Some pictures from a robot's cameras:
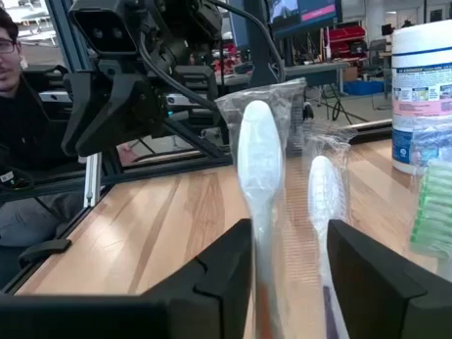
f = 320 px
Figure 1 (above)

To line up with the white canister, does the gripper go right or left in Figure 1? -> right
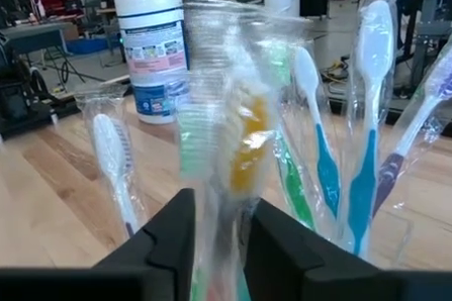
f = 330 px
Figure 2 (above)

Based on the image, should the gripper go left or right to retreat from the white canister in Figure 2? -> right
